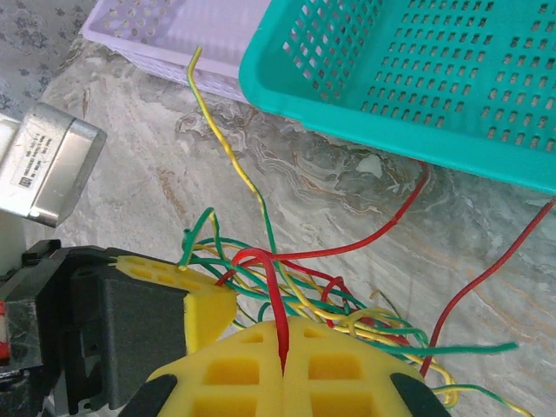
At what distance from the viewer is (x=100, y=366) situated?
145 mm

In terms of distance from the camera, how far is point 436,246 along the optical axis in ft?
0.789

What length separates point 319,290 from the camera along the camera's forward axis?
255mm

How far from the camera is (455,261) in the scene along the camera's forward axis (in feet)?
0.764

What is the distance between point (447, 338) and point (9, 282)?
0.240 m

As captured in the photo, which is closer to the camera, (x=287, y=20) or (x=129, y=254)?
(x=129, y=254)

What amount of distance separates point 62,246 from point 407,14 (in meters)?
0.442

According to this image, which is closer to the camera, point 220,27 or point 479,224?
point 479,224

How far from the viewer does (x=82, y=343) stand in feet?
0.456

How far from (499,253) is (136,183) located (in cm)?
34.9

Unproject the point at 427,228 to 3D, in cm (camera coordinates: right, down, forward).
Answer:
(10.8, 1.5, 24.6)

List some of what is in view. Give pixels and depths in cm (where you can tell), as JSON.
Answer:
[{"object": "red wire", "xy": [276, 295]}, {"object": "lilac basket", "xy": [165, 36], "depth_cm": 43.1}, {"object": "long yellow wire", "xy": [228, 143]}]

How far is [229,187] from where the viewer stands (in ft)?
1.074

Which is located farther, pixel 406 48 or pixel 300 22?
pixel 406 48

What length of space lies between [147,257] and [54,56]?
57.0cm

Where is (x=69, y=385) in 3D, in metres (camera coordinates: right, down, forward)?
(-0.086, 0.073, 0.139)

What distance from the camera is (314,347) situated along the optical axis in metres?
0.074

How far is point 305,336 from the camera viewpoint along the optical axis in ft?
0.266
